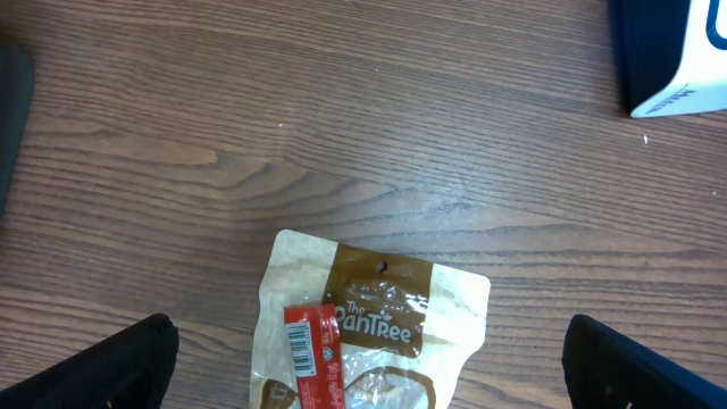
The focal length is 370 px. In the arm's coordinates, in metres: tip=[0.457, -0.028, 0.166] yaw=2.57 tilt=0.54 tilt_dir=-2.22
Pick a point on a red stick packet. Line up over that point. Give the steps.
Red stick packet: pixel (311, 325)
Where the gripper would land: (352, 273)
Error right in the picture ~ -0.025 m
Error up in the picture ~ -0.030 m
Picture right, in the arm's axes = (cos(yaw), sin(yaw)) = (cos(2.57), sin(2.57)) = (-0.841, 0.541)
Picture up, in the arm's axes = (-sin(yaw), cos(yaw)) = (-0.541, -0.841)
Move = error right * picture right + error up * picture up = -0.025 * (-0.841, 0.541) + (-0.030) * (-0.541, -0.841) = (0.037, 0.012) m
Target = tip + move = (0.457, -0.028) + (0.037, 0.012) = (0.494, -0.016) m
Length of the move = sqrt(0.037**2 + 0.012**2) = 0.039 m
Lined up to begin with (within 0.02 m)? 0.039 >= 0.02, so no
